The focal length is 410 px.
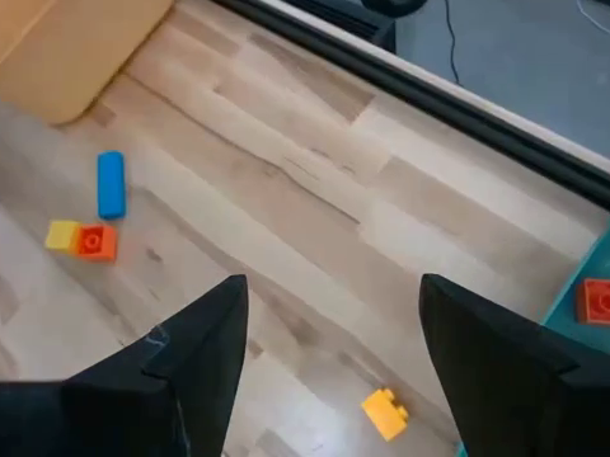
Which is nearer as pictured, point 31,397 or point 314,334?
point 31,397

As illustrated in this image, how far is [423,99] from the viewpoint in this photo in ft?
1.309

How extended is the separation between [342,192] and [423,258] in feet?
0.323

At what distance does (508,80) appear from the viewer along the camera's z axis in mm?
1309

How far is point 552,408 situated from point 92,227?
44.3cm

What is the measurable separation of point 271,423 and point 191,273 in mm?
158

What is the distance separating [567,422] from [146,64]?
0.555 metres

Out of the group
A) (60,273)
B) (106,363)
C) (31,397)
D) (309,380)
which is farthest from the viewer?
(60,273)

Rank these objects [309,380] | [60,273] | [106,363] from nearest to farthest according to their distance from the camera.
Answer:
[106,363], [309,380], [60,273]

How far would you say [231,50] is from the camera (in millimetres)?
483

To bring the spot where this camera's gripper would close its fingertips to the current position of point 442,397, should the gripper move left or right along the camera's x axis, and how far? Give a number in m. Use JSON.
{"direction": "right", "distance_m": 0.100}

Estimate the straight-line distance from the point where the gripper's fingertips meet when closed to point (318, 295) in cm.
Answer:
27.0

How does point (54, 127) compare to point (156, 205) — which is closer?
point (156, 205)

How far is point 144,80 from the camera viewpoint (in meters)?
0.499

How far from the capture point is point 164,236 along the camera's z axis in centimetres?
42.8

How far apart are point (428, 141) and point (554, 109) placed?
1100mm

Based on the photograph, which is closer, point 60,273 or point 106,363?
point 106,363

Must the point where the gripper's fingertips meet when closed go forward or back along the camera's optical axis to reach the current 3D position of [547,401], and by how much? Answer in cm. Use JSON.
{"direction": "back", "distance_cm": 4.9}

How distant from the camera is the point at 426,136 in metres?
0.399

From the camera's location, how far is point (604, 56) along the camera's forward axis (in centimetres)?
126.3

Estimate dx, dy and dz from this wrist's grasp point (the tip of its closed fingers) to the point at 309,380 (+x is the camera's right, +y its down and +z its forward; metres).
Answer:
(-0.007, 0.112, 0.246)

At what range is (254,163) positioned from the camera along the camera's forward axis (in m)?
0.431

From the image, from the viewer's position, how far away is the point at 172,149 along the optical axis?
0.459m

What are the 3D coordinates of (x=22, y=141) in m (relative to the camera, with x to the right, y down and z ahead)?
(-0.353, -0.109, 0.512)

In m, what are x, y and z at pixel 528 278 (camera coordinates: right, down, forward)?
(0.185, 0.042, 0.342)

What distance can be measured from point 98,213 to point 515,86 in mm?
1309

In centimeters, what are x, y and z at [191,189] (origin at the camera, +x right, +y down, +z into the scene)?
(-12.0, -4.1, 43.8)
